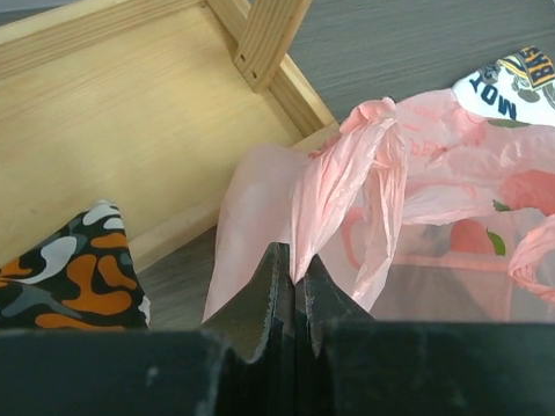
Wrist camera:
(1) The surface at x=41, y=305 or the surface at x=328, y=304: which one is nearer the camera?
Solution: surface at x=328, y=304
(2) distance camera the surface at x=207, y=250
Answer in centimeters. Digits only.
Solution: 43.2
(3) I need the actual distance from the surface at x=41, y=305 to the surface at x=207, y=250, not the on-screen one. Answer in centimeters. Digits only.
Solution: 15.6
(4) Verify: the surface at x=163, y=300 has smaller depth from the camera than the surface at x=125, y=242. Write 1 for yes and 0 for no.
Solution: 0
